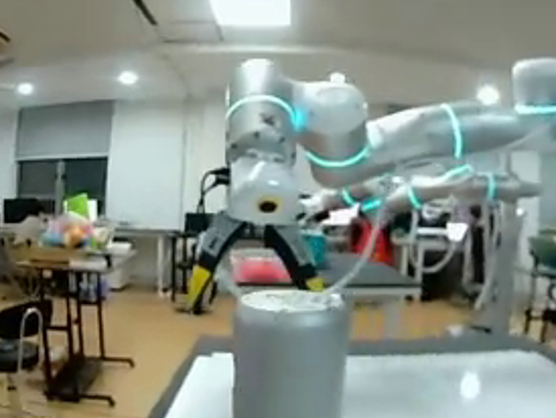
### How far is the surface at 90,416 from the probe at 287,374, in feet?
7.0 ft

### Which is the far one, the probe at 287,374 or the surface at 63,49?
The surface at 63,49

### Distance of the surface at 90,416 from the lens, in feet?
6.0 ft

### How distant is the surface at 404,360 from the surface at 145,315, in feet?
12.2 ft

